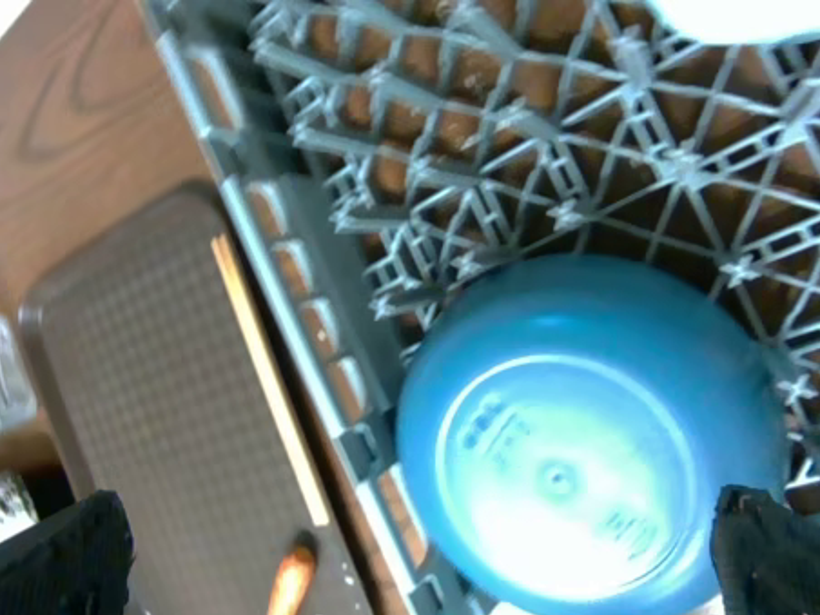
how far to the bowl at 588,407 from the fingertips
a. 31.0cm
b. 52.3cm
c. 18.4cm
c
